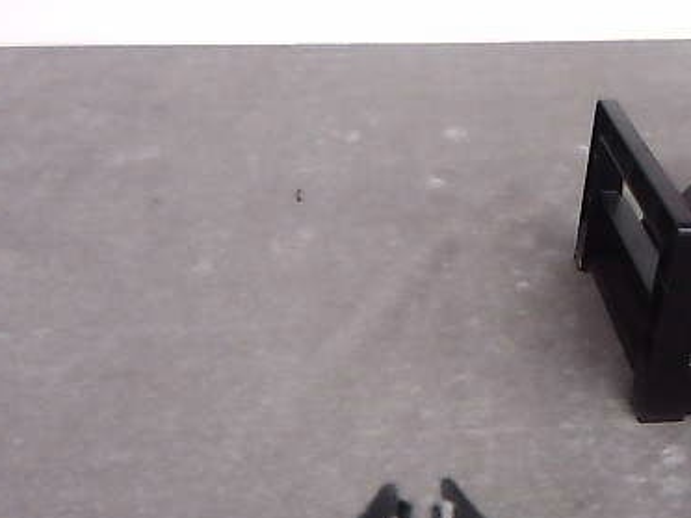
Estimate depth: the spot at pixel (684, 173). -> 47.6 cm.
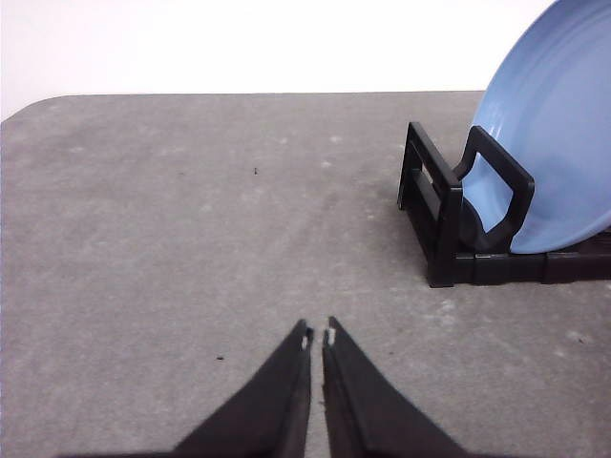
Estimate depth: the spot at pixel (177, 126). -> 57.2 cm.
